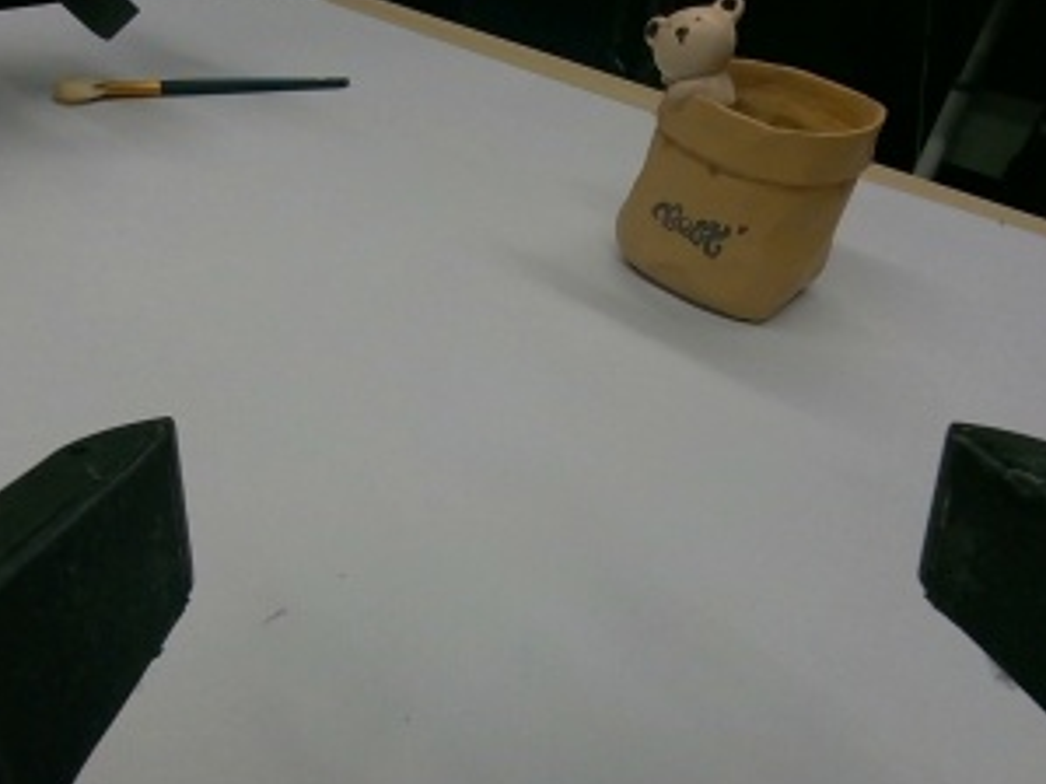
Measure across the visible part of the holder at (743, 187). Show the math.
Real size ≈ 10.0 cm
Edges: (670, 293), (773, 63)
Apparent size = sqrt((773 - 670)^2 + (293 - 63)^2) = 252 px
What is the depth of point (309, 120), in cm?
42.1
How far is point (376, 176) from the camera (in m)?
0.37
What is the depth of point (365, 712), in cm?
16.9
